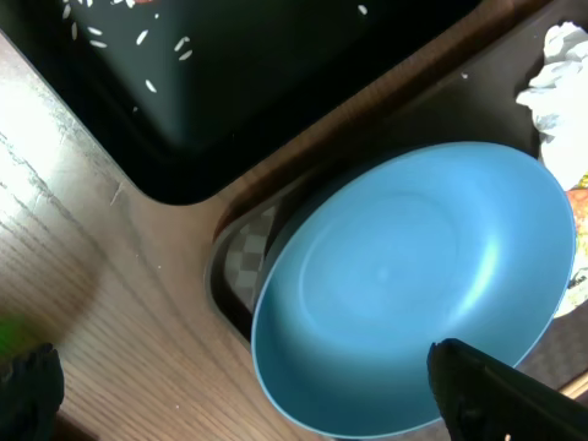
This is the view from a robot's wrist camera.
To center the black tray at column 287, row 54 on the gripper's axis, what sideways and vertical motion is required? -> right by 2.3 centimetres, up by 5.9 centimetres
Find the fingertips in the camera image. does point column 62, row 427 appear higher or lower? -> lower
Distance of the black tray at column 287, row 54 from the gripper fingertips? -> 16.0 centimetres
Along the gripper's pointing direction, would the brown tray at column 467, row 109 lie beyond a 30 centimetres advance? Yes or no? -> no
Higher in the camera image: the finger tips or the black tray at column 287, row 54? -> the black tray at column 287, row 54
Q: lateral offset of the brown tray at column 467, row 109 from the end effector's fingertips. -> right by 13.4 centimetres
